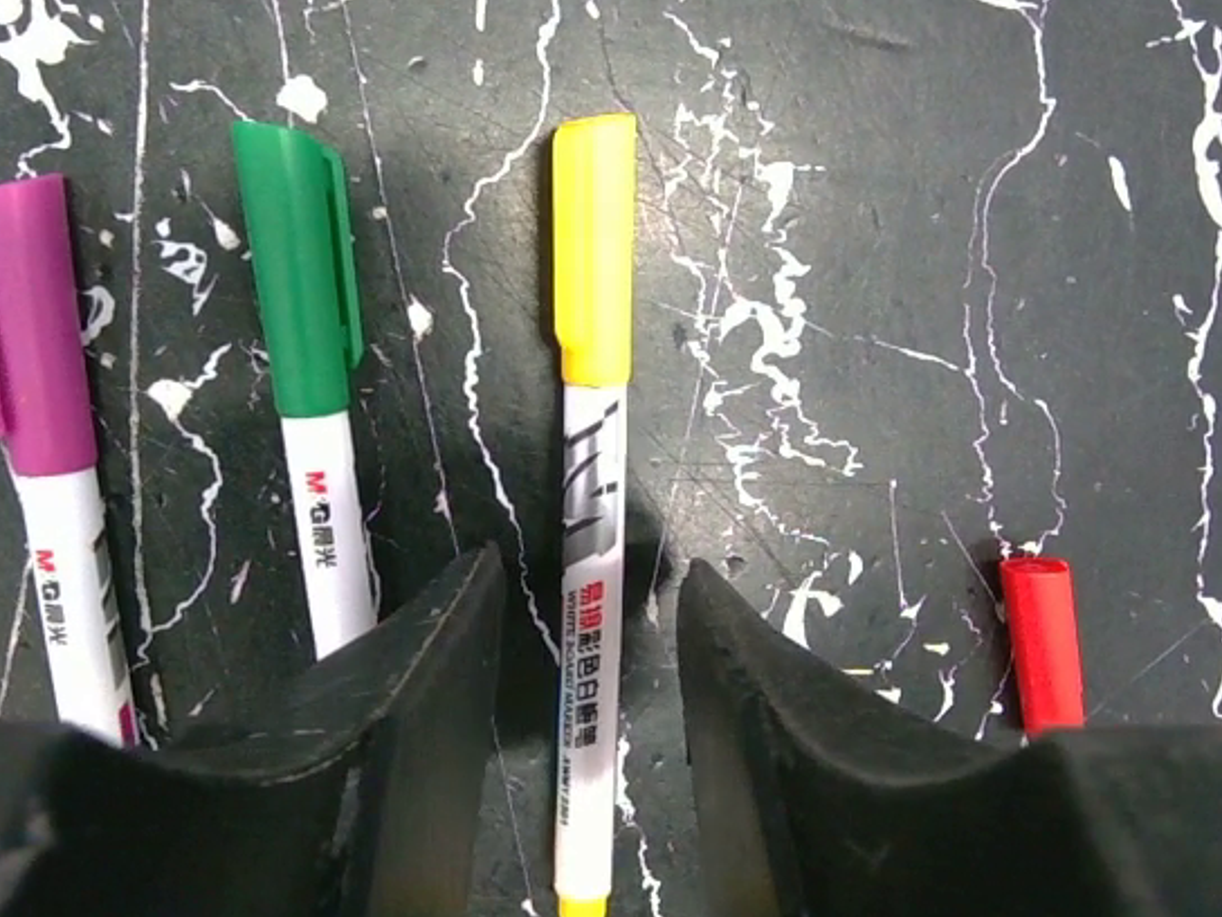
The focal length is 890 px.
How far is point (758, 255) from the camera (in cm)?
14.9
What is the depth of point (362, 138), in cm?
13.2
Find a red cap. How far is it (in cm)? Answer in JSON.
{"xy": [1038, 583], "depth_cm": 16.2}
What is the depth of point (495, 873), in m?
0.164
